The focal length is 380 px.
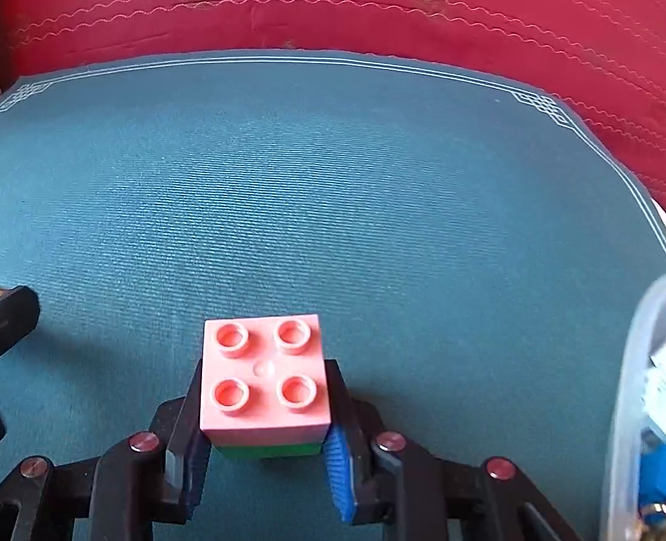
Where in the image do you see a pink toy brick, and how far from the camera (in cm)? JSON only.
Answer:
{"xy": [264, 377], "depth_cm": 8.7}

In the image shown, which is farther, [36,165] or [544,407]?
[36,165]

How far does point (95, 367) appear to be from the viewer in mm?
127

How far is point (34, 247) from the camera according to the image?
6.47 inches

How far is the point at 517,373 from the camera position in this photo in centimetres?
14.7

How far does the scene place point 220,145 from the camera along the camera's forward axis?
0.24 metres

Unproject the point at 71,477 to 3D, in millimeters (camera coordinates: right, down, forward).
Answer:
(-55, 46, 58)

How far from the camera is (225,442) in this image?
85 millimetres

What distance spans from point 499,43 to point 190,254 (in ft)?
1.77

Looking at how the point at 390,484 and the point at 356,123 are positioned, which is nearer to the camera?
the point at 390,484

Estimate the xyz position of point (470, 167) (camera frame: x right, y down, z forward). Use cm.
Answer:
(10.0, -7.2, 25.0)

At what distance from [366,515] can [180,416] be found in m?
0.05

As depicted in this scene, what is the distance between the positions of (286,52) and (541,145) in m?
0.30

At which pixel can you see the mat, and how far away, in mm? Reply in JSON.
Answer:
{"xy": [273, 200], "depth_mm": 204}

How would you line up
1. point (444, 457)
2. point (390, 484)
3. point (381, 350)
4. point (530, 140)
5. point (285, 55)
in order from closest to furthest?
point (390, 484) < point (444, 457) < point (381, 350) < point (530, 140) < point (285, 55)

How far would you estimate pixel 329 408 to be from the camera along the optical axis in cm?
9.0

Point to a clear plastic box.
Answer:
[635,409]

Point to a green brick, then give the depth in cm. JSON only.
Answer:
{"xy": [273, 450], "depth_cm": 9.3}

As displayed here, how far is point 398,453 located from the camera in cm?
7.5

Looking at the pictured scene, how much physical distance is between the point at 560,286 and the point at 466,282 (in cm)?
6.3

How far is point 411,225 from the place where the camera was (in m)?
0.20
